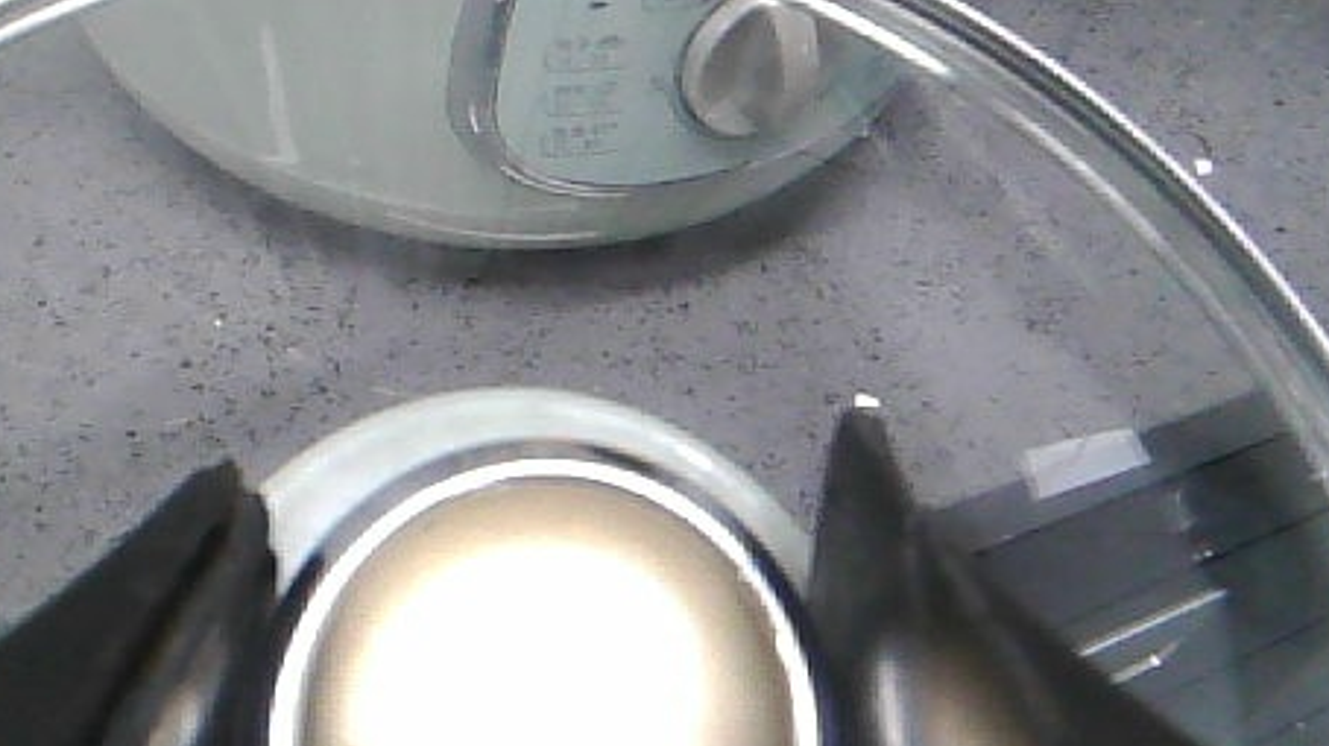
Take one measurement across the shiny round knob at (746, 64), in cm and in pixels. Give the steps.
Physical size ≈ 2.9 cm
Opposite edges: (683, 64), (821, 64)
Size in the image = 821 - 683 = 138 px
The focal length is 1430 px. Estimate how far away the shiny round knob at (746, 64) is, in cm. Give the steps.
Distance = focal length * physical size / size in the image = 1430 * 2.9 / 138 = 30.1 cm
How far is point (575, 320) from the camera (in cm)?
36.0
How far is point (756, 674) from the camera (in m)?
0.103
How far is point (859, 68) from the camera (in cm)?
31.4
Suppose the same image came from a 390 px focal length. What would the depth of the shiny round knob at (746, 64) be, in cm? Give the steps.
Distance = focal length * physical size / size in the image = 390 * 2.9 / 138 = 8.2 cm
